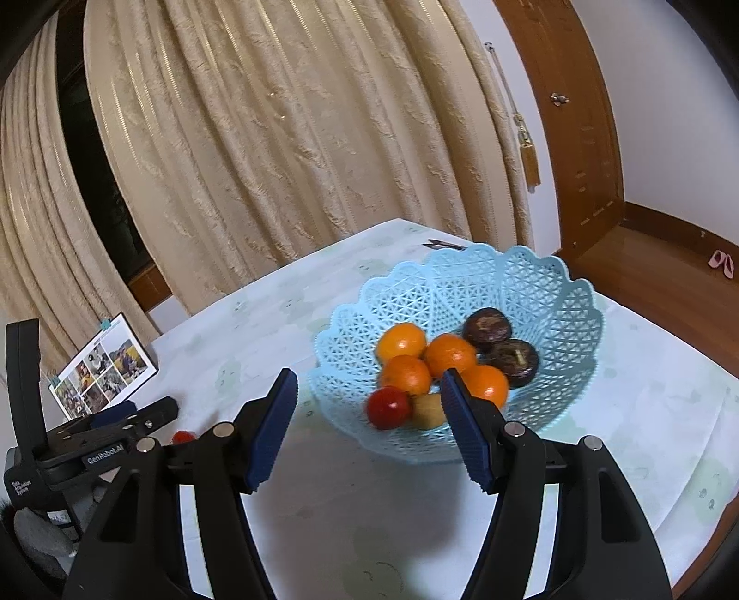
1. Do you know how wide the small red tomato seen at x=388, y=409 is? Use a full sentence.
Measured across, the small red tomato seen at x=388, y=409 comes to 2.8 cm.
2. Which is the more distant of the light blue lacy basket seen at x=550, y=309 and the small red tomato seen at x=388, y=409? Use a full sentence.
In terms of distance to the camera, between the light blue lacy basket seen at x=550, y=309 and the small red tomato seen at x=388, y=409 the larger belongs to the light blue lacy basket.
